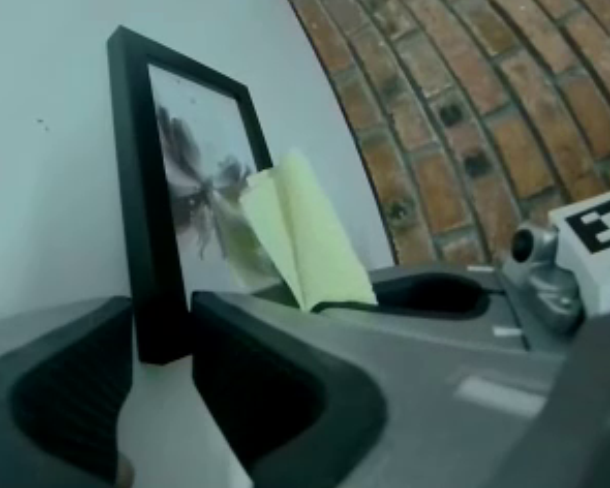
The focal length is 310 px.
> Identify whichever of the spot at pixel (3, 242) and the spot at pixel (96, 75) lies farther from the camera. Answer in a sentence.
For the spot at pixel (3, 242) versus the spot at pixel (96, 75), the deeper object is the spot at pixel (96, 75).
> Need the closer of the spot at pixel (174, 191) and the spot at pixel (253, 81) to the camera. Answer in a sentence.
Of the spot at pixel (174, 191) and the spot at pixel (253, 81), the camera is closer to the spot at pixel (174, 191).
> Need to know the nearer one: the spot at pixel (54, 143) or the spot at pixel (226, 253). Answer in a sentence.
Of the spot at pixel (54, 143) and the spot at pixel (226, 253), the lower depth value goes to the spot at pixel (54, 143).
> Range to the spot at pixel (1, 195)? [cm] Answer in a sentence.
Looking through the camera, the spot at pixel (1, 195) is about 6.2 centimetres away.
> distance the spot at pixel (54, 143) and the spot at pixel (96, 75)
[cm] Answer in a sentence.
The spot at pixel (54, 143) and the spot at pixel (96, 75) sit about 4.5 centimetres from each other.
